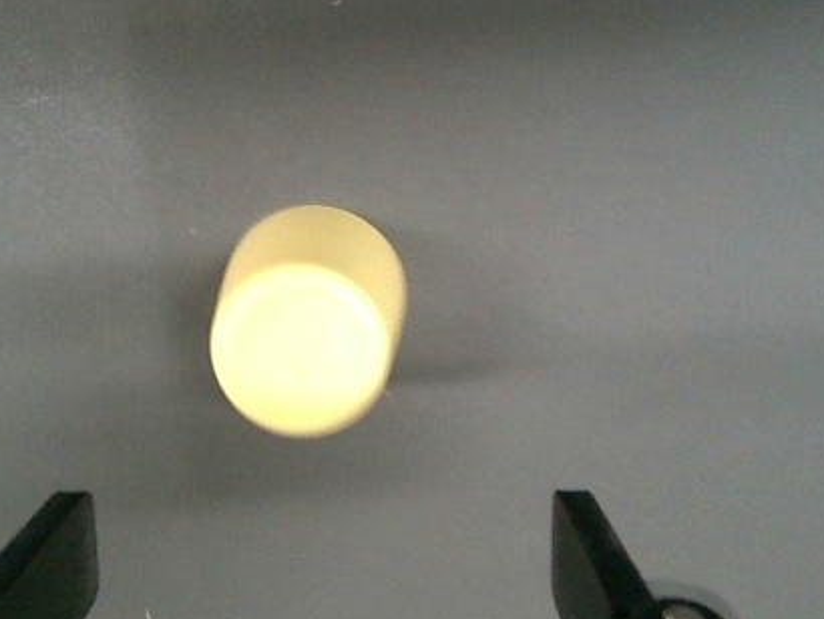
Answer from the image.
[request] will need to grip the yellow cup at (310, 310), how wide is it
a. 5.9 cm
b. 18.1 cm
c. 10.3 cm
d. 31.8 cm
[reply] a. 5.9 cm
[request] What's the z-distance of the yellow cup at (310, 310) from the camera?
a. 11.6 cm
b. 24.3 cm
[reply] b. 24.3 cm
